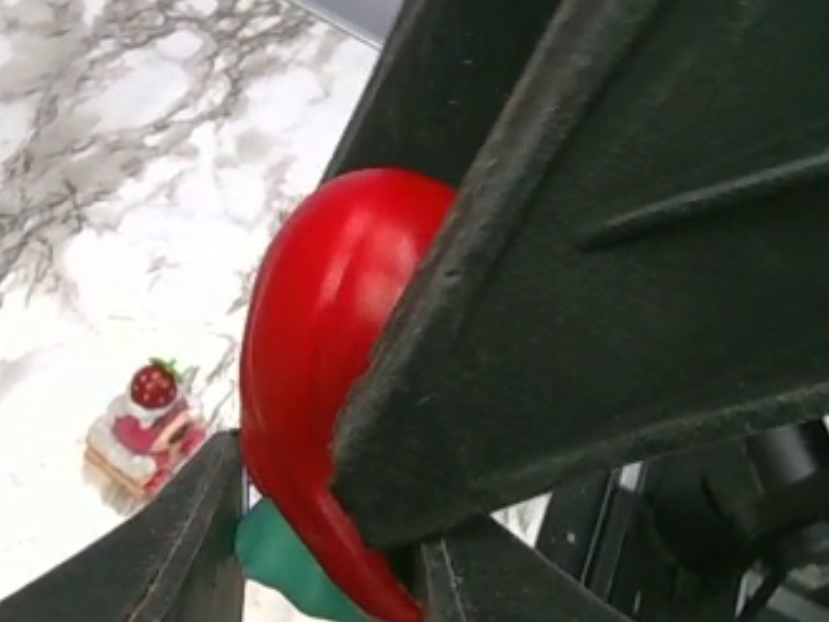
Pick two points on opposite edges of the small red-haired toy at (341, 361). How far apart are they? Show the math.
Actual size ≈ 5.3 cm
Edge pixels: (321, 617), (356, 170)
Size in the image = √((356 − 321)² + (617 − 170)²) = 448 px
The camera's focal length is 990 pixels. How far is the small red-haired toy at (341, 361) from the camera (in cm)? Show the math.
Distance = focal length × actual size / size in the image = 990 × 5.3 / 448 = 11.7 cm
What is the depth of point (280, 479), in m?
0.108
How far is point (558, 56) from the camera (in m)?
0.088
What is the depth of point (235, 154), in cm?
61.7
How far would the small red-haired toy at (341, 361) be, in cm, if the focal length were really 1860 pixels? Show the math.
Distance = focal length × actual size / size in the image = 1860 × 5.3 / 448 = 22.0 cm
